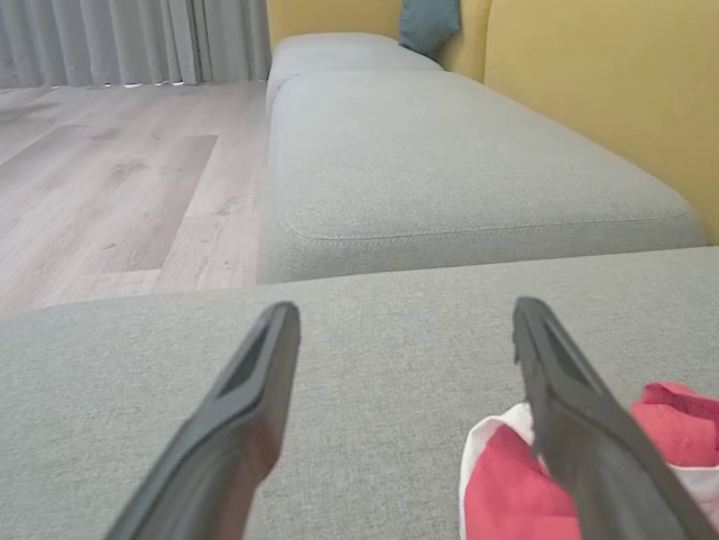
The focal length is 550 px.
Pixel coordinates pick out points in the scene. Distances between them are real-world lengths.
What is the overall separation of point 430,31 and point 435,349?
1710 mm

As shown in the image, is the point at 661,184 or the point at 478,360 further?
the point at 661,184

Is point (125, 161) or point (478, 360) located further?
point (125, 161)

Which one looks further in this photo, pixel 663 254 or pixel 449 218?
pixel 449 218

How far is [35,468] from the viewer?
0.28 metres

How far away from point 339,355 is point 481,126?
0.67 m

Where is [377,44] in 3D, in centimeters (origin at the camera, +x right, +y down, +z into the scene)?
(7.1, -87.3, 211.7)

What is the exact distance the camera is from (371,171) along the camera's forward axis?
0.72m

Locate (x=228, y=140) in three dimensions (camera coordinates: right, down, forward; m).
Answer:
(-0.529, -0.524, 2.269)

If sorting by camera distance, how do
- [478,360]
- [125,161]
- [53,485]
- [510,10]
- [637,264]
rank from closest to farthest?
[53,485] → [478,360] → [637,264] → [510,10] → [125,161]

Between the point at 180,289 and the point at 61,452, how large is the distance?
93.6cm

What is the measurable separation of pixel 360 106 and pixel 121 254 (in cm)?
70.0

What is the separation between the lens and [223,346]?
0.37m

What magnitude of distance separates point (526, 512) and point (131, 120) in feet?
9.03

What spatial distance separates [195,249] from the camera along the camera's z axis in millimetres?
1356

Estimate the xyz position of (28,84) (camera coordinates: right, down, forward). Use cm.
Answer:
(-202.5, -113.7, 346.4)

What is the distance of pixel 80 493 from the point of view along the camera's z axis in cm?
26.3

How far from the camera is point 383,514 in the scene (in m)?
0.24

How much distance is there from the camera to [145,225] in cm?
150.5

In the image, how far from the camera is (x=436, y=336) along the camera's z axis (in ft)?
1.17

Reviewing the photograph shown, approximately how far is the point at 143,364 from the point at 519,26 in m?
1.28

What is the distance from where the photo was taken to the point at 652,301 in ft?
1.25

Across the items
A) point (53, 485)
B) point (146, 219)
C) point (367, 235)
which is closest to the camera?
point (53, 485)
